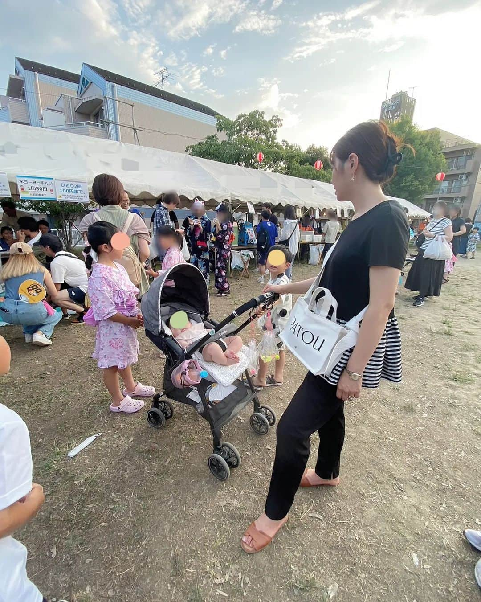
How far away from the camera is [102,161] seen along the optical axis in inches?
243

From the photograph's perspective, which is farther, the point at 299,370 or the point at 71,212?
the point at 71,212

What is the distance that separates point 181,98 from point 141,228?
96.1 ft

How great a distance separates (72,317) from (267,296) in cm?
441

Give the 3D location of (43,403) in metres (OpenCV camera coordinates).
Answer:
(-1.95, 1.01, 2.77)

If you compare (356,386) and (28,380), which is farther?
(28,380)

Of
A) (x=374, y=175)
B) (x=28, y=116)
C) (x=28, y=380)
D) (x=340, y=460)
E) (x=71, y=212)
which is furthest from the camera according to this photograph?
(x=28, y=116)

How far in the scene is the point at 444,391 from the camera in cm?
309

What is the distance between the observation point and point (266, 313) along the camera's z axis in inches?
99.7

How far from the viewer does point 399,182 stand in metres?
23.1

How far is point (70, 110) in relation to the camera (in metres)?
20.5

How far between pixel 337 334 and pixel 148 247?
9.68 ft

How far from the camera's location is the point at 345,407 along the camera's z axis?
2770mm

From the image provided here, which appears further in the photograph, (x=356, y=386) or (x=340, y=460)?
(x=340, y=460)

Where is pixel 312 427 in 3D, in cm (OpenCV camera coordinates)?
(35, 62, 137)

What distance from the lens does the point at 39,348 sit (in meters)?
3.89

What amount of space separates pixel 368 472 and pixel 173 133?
2605 centimetres

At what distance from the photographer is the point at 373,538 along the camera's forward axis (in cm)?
162

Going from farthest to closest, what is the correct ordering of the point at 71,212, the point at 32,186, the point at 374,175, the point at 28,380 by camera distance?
1. the point at 71,212
2. the point at 32,186
3. the point at 28,380
4. the point at 374,175

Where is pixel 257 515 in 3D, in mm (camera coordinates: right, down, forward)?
(107, 1333, 1737)

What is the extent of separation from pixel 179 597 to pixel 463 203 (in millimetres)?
48001

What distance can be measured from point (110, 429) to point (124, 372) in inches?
19.2

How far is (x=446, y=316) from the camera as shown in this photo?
5504 mm
